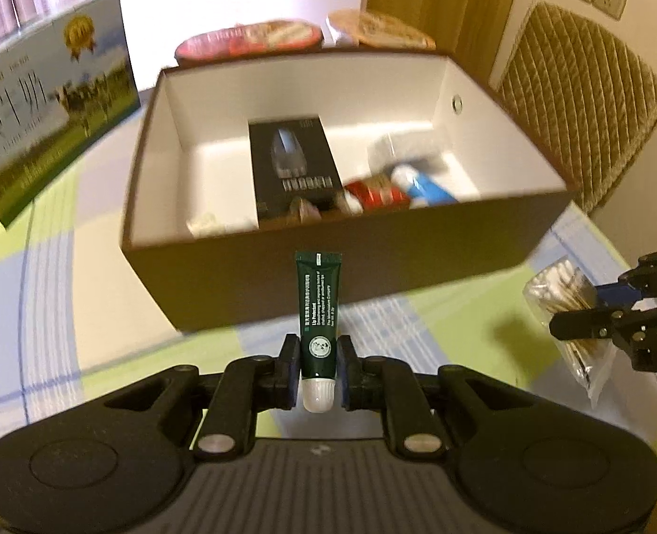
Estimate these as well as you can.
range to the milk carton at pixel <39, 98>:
27 cm
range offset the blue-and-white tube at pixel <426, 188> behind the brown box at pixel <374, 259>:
10 cm
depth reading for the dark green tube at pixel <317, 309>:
15 cm
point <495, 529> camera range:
4 cm
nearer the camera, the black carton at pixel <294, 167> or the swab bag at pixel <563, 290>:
the swab bag
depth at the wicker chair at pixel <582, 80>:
58 cm
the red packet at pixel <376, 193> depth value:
33 cm
